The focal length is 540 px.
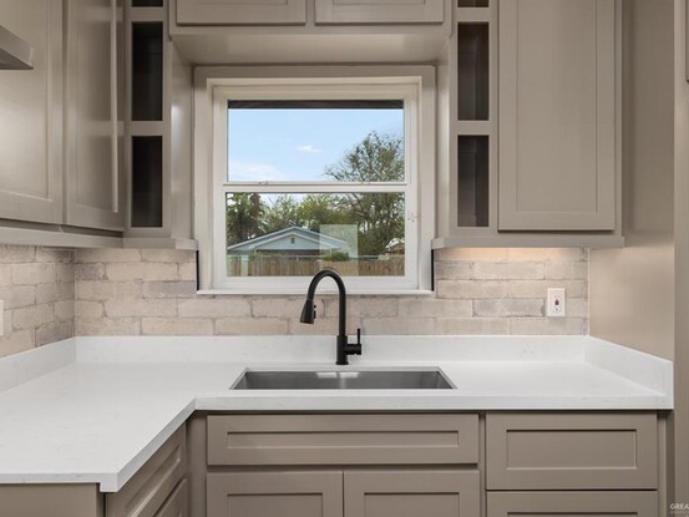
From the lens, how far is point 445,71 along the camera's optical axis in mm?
2085

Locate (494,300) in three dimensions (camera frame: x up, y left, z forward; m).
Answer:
(-0.18, -0.63, 2.26)

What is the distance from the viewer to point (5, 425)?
137cm

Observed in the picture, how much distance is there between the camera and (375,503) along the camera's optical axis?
1.67 metres

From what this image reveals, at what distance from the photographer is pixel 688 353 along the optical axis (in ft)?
5.39

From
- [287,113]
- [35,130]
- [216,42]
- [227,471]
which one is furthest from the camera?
[287,113]

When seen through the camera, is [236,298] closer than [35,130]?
No

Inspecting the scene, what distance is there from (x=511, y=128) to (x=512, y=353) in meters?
0.92

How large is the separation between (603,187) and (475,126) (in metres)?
0.50

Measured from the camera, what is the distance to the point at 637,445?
169 centimetres

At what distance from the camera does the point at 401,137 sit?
2.38 metres

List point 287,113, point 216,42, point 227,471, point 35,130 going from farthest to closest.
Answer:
point 287,113, point 216,42, point 227,471, point 35,130

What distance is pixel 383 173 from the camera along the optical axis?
238cm

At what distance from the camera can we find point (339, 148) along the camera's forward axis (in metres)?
2.38

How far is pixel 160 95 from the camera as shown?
2.16 metres

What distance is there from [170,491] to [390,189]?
1.46 m

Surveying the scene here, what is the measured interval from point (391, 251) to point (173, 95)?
3.56 ft

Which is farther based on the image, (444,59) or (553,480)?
(444,59)

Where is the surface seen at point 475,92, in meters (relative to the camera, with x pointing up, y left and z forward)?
(0.67, -0.53, 2.18)

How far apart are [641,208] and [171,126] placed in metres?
1.68

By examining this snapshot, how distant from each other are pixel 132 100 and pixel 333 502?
1652mm

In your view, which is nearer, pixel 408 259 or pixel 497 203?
pixel 497 203

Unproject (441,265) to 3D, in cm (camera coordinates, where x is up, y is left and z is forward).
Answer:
(-3, -41, 226)
